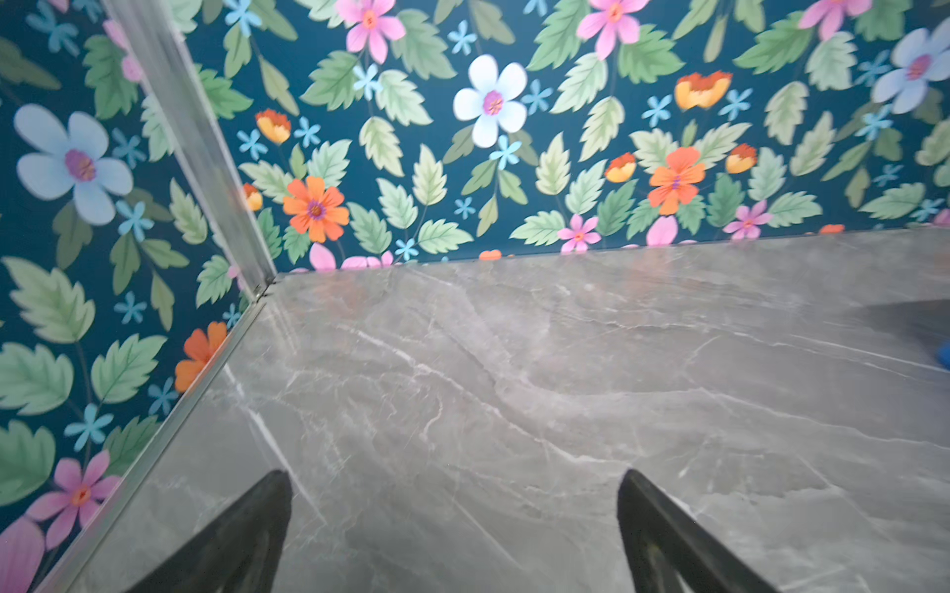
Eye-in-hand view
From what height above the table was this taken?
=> About 234 mm
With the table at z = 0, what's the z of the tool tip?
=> About 139 mm
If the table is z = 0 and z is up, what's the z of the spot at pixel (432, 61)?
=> About 227 mm
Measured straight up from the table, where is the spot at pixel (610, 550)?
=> About 0 mm
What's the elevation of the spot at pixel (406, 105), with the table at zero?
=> About 188 mm
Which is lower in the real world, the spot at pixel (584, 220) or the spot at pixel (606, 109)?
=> The spot at pixel (584, 220)
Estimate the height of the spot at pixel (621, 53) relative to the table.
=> About 219 mm
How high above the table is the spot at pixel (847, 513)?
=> About 0 mm
